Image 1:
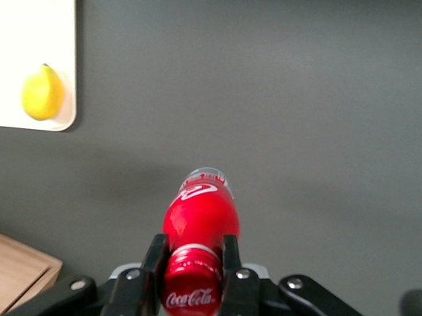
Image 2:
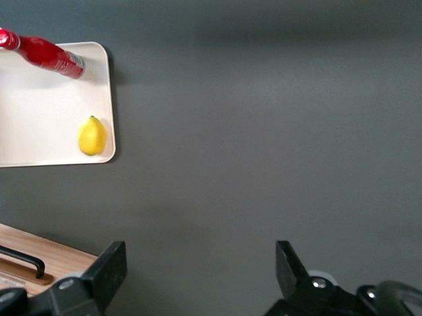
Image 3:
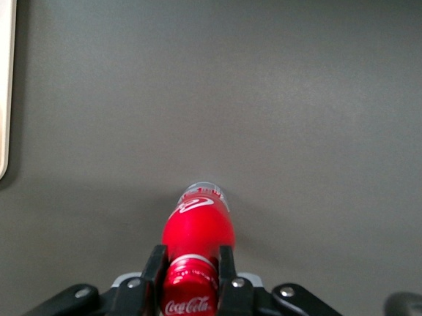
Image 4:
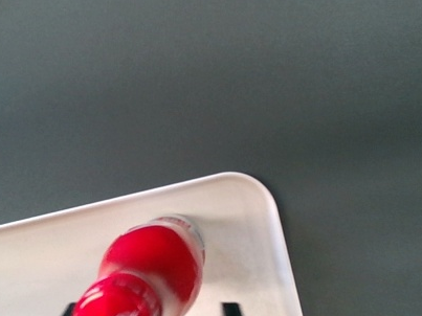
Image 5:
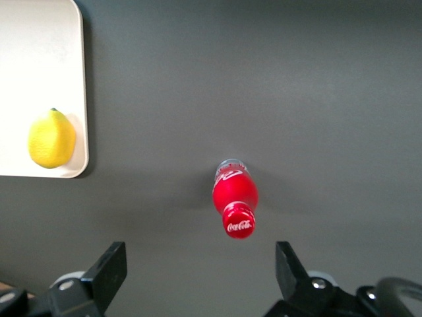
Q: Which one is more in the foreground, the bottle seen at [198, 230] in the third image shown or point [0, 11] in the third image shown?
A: the bottle seen at [198, 230] in the third image shown
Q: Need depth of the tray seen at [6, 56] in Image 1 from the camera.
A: 0.459 m from the camera.
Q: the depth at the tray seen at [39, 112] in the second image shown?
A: Estimated at 0.575 m.
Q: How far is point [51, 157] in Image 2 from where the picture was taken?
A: I'd estimate 0.585 m.
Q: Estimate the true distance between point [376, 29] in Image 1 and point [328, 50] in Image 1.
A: Estimated: 0.077 m.
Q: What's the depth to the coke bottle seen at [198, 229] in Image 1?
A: 0.152 m from the camera.
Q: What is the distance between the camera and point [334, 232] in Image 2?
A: About 0.584 m.
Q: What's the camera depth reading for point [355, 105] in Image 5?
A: Estimated at 0.368 m.
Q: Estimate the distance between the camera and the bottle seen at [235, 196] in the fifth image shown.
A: The camera is 0.246 m from the bottle seen at [235, 196] in the fifth image shown.
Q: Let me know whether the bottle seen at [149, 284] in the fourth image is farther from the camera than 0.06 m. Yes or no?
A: Yes
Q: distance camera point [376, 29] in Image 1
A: 0.441 m or so.
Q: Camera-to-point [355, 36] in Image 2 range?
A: Roughly 0.536 m.
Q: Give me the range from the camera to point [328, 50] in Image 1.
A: Close to 0.450 m.
